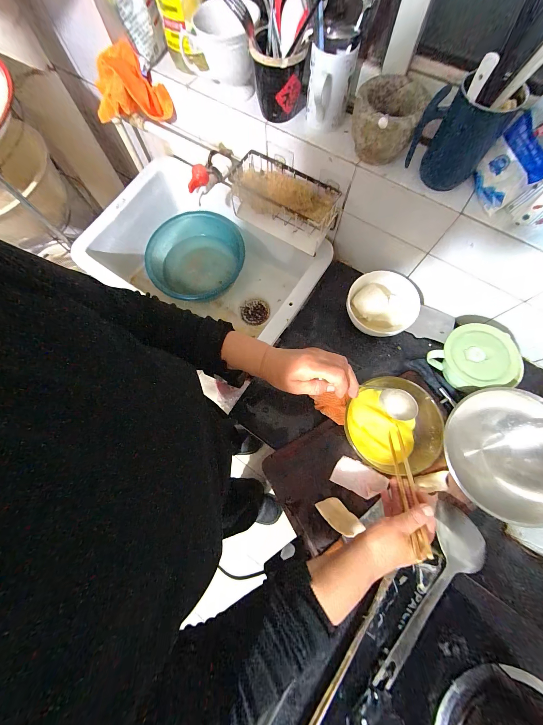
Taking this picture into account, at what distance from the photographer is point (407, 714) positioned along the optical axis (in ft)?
1.231

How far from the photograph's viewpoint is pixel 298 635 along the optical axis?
27.3 cm

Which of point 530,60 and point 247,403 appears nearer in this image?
point 530,60

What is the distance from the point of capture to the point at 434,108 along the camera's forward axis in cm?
35.9

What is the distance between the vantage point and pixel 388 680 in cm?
36.4

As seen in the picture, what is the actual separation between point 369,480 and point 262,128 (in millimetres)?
742

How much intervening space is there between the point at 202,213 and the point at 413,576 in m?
0.976

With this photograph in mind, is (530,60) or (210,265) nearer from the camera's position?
(530,60)

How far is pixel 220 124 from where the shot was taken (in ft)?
1.844

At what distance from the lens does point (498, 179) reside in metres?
0.406

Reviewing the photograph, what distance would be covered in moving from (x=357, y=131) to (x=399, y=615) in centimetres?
77.6

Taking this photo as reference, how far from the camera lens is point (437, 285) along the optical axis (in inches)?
22.60

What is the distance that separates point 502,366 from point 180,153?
0.920m

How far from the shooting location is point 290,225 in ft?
1.886

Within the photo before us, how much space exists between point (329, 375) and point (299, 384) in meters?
0.044

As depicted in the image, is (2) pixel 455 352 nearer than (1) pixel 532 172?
No

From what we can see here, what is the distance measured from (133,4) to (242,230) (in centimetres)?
44.5

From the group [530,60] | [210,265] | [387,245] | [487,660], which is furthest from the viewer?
[210,265]

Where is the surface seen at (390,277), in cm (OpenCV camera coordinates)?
(27.8, -20.0, 59.1)

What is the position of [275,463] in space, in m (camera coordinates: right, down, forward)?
(0.009, 0.218, 0.547)

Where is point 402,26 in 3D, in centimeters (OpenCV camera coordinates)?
(19.2, -49.1, 36.9)

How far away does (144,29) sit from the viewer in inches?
20.75

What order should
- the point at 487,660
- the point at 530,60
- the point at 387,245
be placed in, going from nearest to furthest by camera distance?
1. the point at 530,60
2. the point at 487,660
3. the point at 387,245
